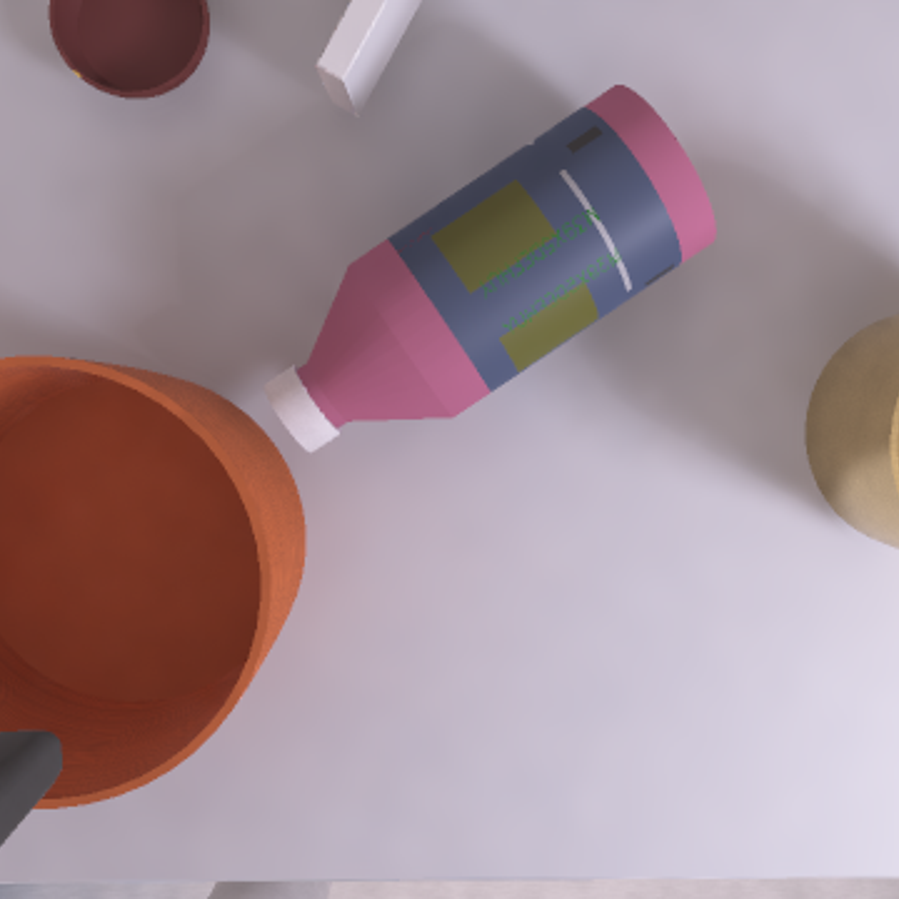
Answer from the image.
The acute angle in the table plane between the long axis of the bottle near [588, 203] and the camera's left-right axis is 34 deg.
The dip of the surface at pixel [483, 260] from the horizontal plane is 9 deg.
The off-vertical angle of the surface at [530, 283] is 72 deg.
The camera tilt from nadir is 4 deg.
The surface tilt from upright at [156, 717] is 3 deg.
